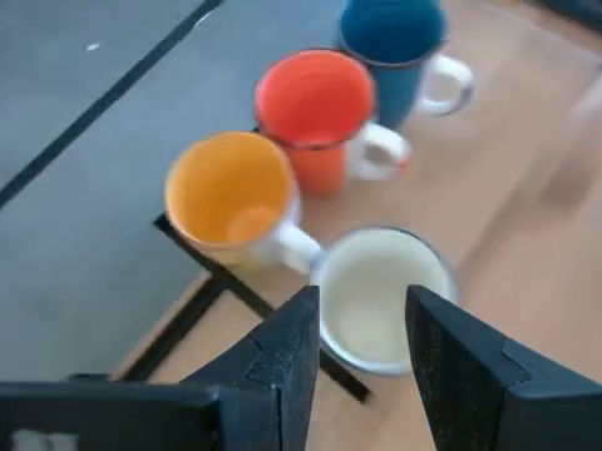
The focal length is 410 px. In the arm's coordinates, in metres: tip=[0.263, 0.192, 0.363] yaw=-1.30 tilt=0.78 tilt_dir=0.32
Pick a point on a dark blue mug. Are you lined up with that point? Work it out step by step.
Dark blue mug: at (399, 29)
Where the gripper would land, going straight down: (351, 386)
Gap right in the image ≈ 0.049 m
Gap up in the image ≈ 0.274 m
Image right, in the arm's axes = (cos(yaw), sin(yaw)) = (cos(-1.30), sin(-1.30)) = (0.267, -0.964)
Image up, in the arm's axes = (-sin(yaw), cos(yaw)) = (0.964, 0.267)
Move = gap right · image right + gap up · image up = 0.049 · (0.267, -0.964) + 0.274 · (0.964, 0.267) = (0.277, 0.026) m
Goal = tip + move = (0.263, 0.192) + (0.277, 0.026) = (0.540, 0.218) m
Distance to move = √(0.277² + 0.026²) = 0.278 m
Lined up (within 0.02 m)? 0.278 ≥ 0.02, so no
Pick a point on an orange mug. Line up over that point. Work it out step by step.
Orange mug: at (315, 89)
Where the gripper would land, going straight down: (351, 386)
Gap right in the image ≈ -0.023 m
Gap up in the image ≈ 0.205 m
Image right, in the arm's axes = (cos(yaw), sin(yaw)) = (cos(-1.30), sin(-1.30)) = (0.267, -0.964)
Image up, in the arm's axes = (-sin(yaw), cos(yaw)) = (0.964, 0.267)
Move = gap right · image right + gap up · image up = -0.023 · (0.267, -0.964) + 0.205 · (0.964, 0.267) = (0.191, 0.077) m
Goal = tip + move = (0.263, 0.192) + (0.191, 0.077) = (0.454, 0.269) m
Distance to move = √(0.191² + 0.077²) = 0.206 m
Lined up before moving (within 0.02 m)? 0.206 ≥ 0.02, so no
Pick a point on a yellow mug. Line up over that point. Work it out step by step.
Yellow mug: at (228, 193)
Where the gripper would land, going straight down: (351, 386)
Gap right in the image ≈ -0.097 m
Gap up in the image ≈ 0.137 m
Image right, in the arm's axes = (cos(yaw), sin(yaw)) = (cos(-1.30), sin(-1.30)) = (0.267, -0.964)
Image up, in the arm's axes = (-sin(yaw), cos(yaw)) = (0.964, 0.267)
Move = gap right · image right + gap up · image up = -0.097 · (0.267, -0.964) + 0.137 · (0.964, 0.267) = (0.106, 0.130) m
Goal = tip + move = (0.263, 0.192) + (0.106, 0.130) = (0.369, 0.322) m
Distance to move = √(0.106² + 0.130²) = 0.168 m
Lined up before moving (within 0.02 m)? 0.168 ≥ 0.02, so no
